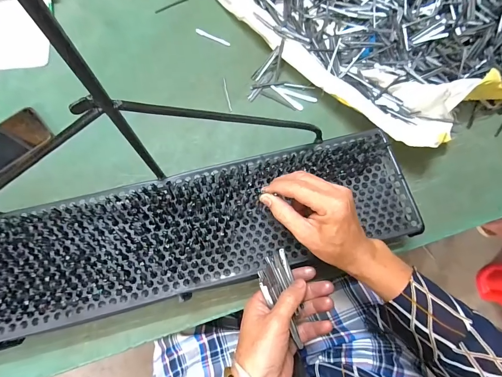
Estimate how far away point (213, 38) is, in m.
0.507
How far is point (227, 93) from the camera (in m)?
0.475
